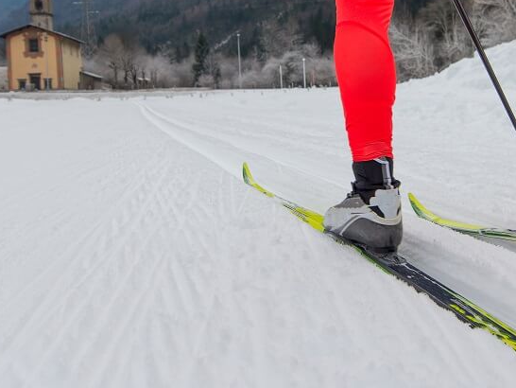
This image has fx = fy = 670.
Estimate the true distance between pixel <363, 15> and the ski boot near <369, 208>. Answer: 336 mm
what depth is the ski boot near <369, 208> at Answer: 1131 mm
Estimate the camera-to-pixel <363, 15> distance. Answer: 1176 mm
